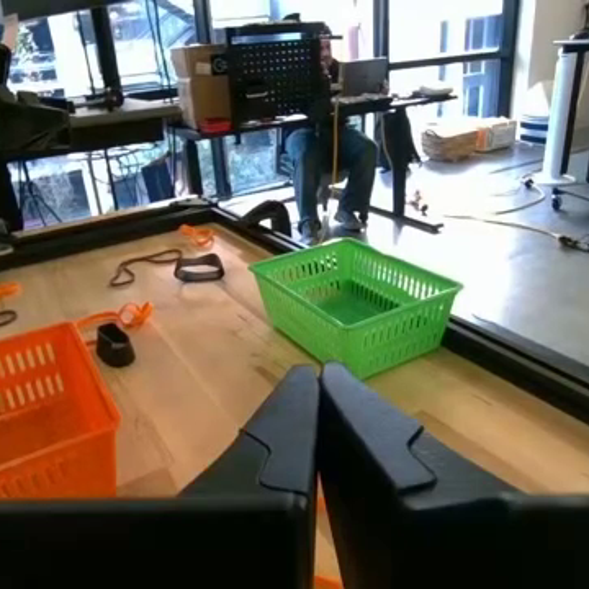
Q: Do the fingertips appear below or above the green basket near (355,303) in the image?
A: Below
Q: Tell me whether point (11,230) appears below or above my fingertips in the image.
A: Above
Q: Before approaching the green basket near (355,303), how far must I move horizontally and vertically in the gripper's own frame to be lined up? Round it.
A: 0.07m to the right / 0.13m down
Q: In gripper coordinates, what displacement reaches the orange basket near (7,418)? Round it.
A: 0.20m to the left / 0.16m down / 0.23m forward
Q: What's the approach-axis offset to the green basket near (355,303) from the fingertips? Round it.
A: About 0.37m
